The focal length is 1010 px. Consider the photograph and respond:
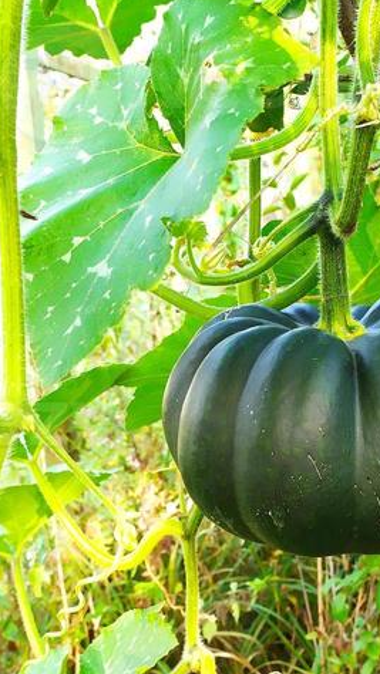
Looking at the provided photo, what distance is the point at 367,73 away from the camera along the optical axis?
1.74ft

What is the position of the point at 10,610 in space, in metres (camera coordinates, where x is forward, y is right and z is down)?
(2.18, -0.39, 0.59)

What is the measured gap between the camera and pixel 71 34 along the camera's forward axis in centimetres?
86

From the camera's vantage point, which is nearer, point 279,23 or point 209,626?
point 279,23

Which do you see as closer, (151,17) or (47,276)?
(47,276)

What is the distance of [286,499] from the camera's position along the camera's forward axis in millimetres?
568

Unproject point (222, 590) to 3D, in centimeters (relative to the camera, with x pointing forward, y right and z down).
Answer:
(219, 7, 56)

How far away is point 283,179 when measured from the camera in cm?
205

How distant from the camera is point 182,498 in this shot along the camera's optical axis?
2.99 feet

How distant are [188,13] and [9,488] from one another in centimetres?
57

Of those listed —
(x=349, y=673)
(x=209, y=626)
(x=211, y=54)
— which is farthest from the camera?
(x=349, y=673)

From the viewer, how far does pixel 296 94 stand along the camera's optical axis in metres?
0.89

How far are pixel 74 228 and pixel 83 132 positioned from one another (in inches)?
3.5

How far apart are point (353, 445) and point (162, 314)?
1.85 metres

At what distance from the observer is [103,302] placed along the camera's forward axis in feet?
1.67

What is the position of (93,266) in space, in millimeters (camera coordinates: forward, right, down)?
(523, -49, -35)

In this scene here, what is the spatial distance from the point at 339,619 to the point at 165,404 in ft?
3.39

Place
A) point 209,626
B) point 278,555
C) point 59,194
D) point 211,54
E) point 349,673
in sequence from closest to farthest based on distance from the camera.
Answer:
point 211,54 < point 59,194 < point 209,626 < point 349,673 < point 278,555

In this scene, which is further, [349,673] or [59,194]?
[349,673]

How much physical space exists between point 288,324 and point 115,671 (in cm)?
40

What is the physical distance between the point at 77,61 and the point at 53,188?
222cm

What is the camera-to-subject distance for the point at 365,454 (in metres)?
0.57

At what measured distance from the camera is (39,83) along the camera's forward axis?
2.66 meters
